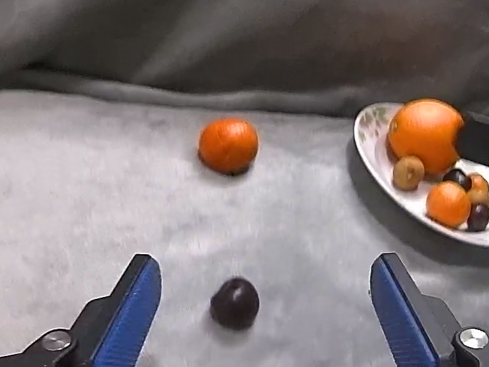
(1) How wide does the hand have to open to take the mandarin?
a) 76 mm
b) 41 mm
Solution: b
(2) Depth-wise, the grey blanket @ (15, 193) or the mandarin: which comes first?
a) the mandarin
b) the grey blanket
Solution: b
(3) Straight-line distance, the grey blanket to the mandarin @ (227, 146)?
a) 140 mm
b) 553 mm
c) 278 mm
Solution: a
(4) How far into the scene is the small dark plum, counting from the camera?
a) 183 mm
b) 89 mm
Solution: a
